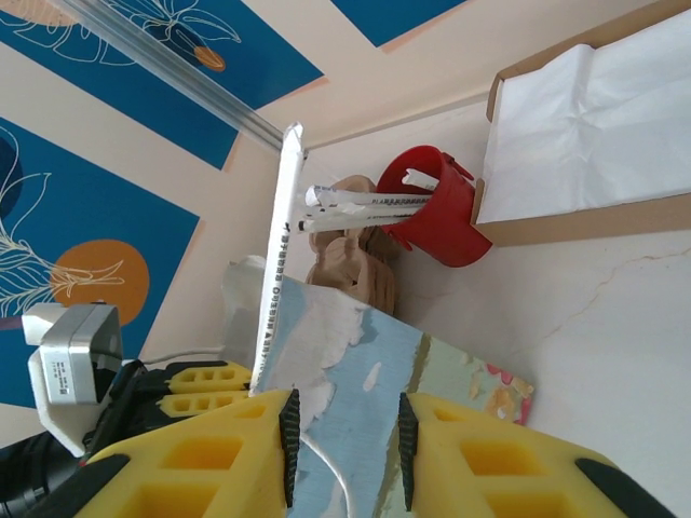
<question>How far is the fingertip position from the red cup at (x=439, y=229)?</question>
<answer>36.4cm</answer>
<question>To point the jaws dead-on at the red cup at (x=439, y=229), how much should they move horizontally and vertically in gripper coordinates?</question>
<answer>right by 9.5cm; down by 9.8cm</answer>
